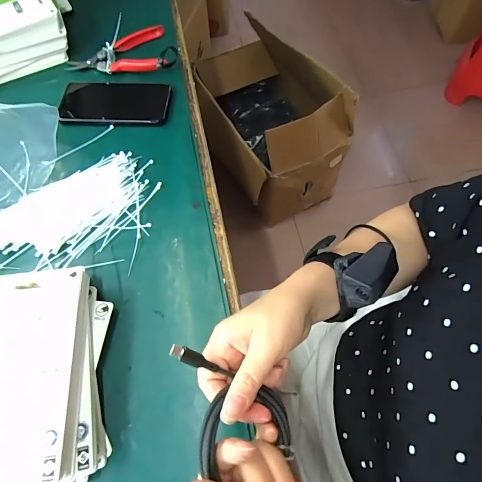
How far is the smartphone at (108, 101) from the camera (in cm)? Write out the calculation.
Edges: (60, 102), (169, 105)
Actual size parallel to the image plane ≈ 15.8 cm
Apparent size = √((169 − 60)² + (105 − 102)²) = 109 px
Focal length ≈ 330 px
Distance from the camera = focal length × actual size / apparent size = 330 × 15.8 / 109 = 47.8 cm
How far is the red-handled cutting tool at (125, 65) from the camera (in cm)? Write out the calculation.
Edges: (67, 63), (163, 35)
Actual size parallel to the image plane ≈ 15.8 cm
Apparent size = √((163 − 67)² + (63 − 35)²) = 100 px
Distance from the camera = focal length × actual size / apparent size = 330 × 15.8 / 100 = 52.1 cm
